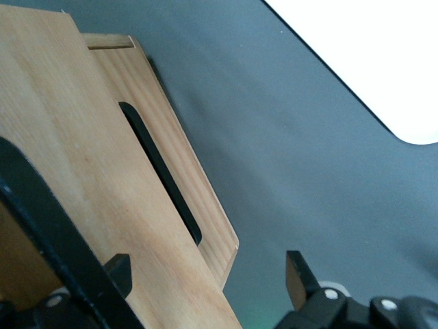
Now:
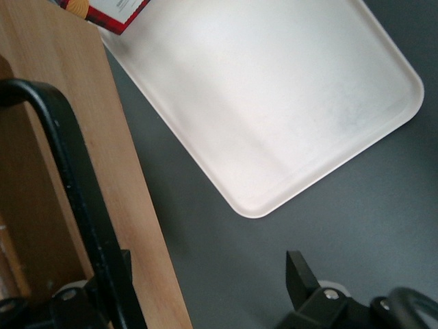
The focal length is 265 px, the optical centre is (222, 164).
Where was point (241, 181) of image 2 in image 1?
[407, 99]
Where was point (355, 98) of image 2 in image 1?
out of view
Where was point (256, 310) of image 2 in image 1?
[415, 251]
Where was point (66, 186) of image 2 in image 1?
on the gripper
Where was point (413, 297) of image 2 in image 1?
on the gripper
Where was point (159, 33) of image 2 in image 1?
out of view
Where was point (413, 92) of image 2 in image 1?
out of view
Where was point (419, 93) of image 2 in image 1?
out of view
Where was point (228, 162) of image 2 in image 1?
[389, 76]
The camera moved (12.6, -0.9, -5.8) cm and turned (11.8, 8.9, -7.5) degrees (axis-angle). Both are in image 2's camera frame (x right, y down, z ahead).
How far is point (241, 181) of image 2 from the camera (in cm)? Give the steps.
In image 1: (407, 99)
Lens distortion: small
Corrected for the turn = (407, 99) rotated by (-11.8, -8.9, 7.5) degrees = (351, 177)
Disparity in x = 351 − 241 = 110 px
Pixels from centre = 351 − 222 = 129 px
Depth = (focal length × move right − pixels from centre × move ahead) ÷ disparity = (265 × 12.6 − 129 × (-5.8)) ÷ 110 = (3339 − (-748.2)) ÷ 110 = 4087.2 ÷ 110 = 37.2 cm
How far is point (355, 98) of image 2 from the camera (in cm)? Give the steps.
In image 1: out of view, so can't triangulate
Depth by eye ≈ 31.2 cm
